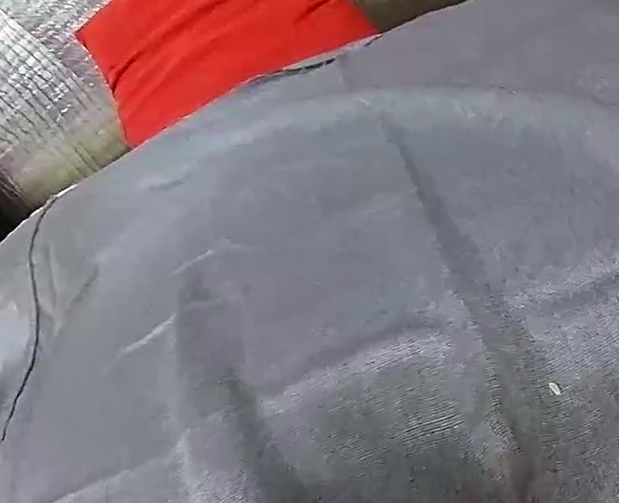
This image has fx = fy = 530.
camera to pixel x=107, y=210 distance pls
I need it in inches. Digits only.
24.4
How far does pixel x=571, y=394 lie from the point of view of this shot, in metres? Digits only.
0.168
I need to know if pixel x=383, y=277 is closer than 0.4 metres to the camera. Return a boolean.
True
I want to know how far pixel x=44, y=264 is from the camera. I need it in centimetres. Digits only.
58.0
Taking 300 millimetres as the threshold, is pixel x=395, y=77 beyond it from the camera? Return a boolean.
True
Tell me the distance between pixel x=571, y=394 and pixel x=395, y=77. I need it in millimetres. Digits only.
348
